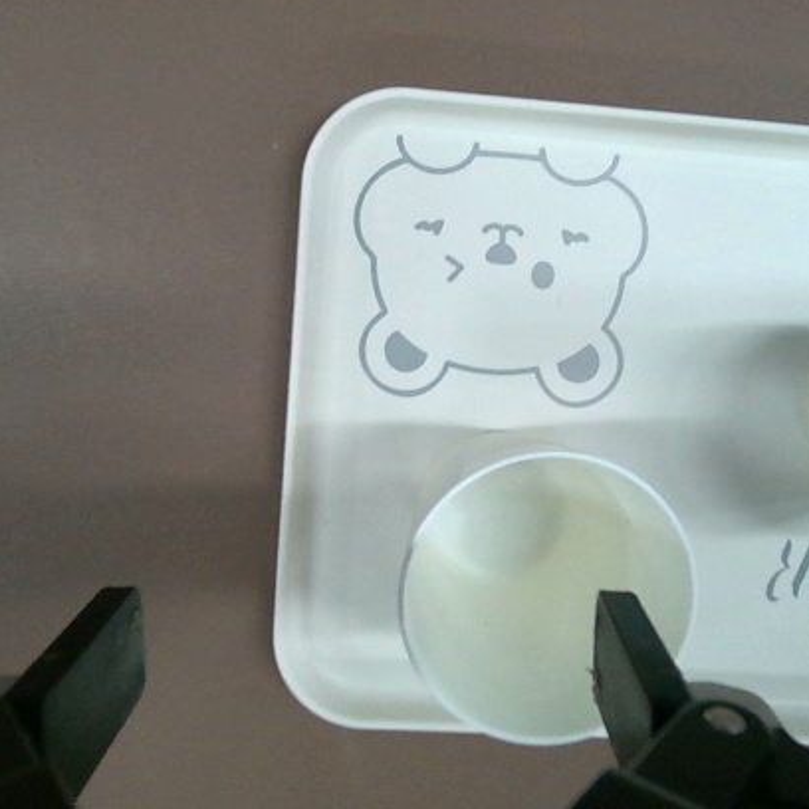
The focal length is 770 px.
(1) The tray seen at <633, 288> — how much sideways and how much up or down to line up in cm? Positive means right and down.
Solution: 8.7, -7.1
(2) Check whether the cup seen at <544, 530> lies right of the TCP. (Y/N)
Solution: Y
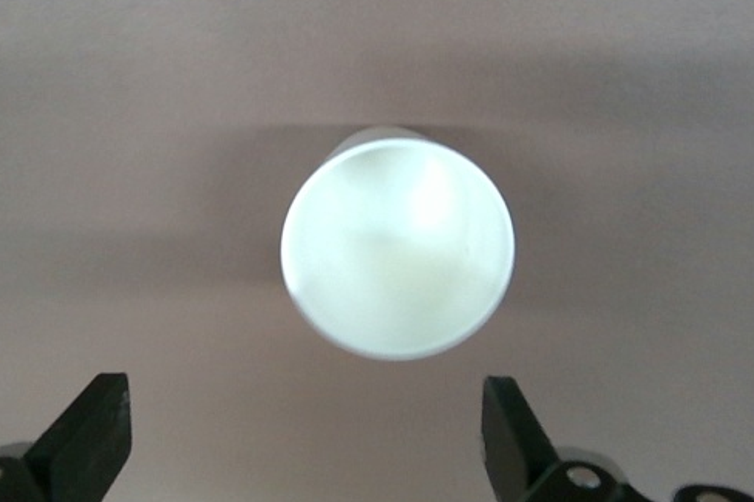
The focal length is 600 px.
(3) The cup — how much sideways and how much up or down to line up in cm? Use signs: + is right and down.
Solution: 3.5, -3.0
